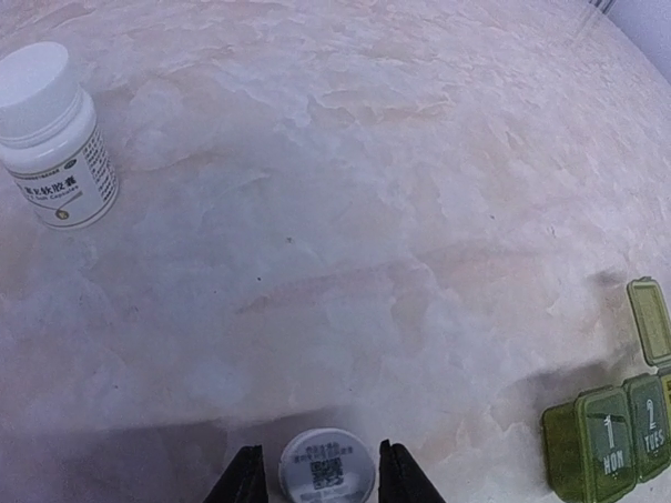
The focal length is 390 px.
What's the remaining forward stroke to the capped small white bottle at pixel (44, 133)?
2.7 cm
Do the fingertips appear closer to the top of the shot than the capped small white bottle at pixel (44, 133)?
no
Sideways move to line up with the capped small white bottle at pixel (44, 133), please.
left 7.3 cm
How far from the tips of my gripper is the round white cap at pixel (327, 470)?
0.3 cm
